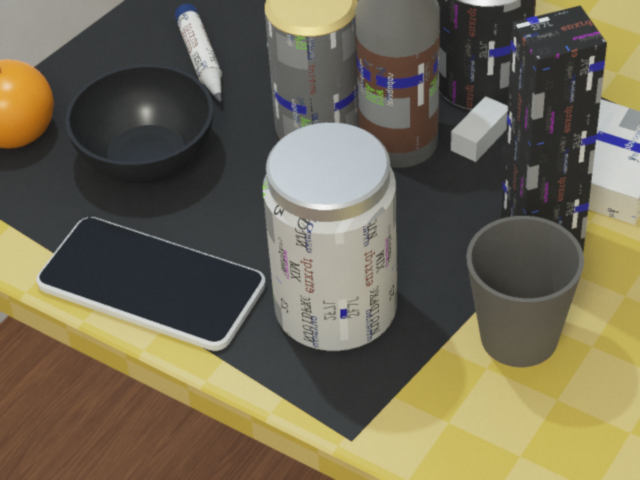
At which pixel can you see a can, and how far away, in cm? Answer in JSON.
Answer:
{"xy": [312, 62], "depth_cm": 113.3}

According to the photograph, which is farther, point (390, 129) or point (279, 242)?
point (390, 129)

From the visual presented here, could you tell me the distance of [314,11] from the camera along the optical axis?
1126 millimetres

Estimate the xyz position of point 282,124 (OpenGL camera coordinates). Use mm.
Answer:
(-28, 86, -1193)

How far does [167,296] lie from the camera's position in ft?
3.617

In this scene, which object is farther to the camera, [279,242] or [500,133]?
[500,133]

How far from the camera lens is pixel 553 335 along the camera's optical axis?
40.84 inches

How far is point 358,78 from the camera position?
1.156 metres

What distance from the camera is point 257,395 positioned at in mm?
1052

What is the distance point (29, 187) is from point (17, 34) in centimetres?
59.0

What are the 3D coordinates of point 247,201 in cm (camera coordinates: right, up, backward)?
(-5.3, 2.8, -117.3)

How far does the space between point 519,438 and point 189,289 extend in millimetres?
251

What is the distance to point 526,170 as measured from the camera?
41.09 inches

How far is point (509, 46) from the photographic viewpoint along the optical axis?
3.871ft

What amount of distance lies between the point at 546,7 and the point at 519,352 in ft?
1.244

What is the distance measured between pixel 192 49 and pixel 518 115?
0.338 m

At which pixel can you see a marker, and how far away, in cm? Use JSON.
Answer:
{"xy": [199, 48], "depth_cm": 126.5}

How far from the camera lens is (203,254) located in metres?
1.128

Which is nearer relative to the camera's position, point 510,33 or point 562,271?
point 562,271
